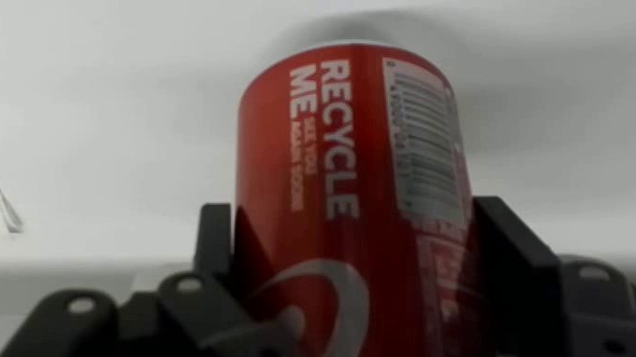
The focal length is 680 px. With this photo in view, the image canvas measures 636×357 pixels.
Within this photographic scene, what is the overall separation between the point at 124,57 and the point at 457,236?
0.113 metres

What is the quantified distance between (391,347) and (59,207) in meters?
0.205

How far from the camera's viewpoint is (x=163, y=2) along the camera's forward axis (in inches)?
7.09

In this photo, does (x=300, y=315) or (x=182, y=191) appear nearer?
(x=300, y=315)

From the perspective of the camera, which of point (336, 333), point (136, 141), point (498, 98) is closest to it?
point (336, 333)

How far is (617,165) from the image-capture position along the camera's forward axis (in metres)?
0.253

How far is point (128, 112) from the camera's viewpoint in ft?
0.741

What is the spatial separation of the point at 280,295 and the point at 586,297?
54 millimetres

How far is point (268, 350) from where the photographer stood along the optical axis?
0.312 feet

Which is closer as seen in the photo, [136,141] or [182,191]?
[136,141]

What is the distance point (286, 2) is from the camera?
0.181 m

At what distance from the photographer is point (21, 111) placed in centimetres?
22.4

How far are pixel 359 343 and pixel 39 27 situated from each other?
5.10 inches

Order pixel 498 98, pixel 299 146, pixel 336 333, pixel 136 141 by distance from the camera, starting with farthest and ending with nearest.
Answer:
pixel 136 141
pixel 498 98
pixel 299 146
pixel 336 333

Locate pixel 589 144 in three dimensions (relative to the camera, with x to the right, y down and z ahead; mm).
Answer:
(89, -12, 241)

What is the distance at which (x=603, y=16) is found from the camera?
18.8 cm

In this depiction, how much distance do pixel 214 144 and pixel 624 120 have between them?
134mm

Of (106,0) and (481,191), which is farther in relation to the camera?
(481,191)

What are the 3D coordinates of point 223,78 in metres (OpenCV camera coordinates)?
(-0.030, -0.031, 0.210)

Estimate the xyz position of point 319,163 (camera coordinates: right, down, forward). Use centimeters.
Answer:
(0.0, -0.3, 14.7)

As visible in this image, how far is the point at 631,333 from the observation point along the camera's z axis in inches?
4.07

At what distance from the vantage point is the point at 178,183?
26.9 centimetres

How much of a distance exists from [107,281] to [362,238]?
26.1 cm
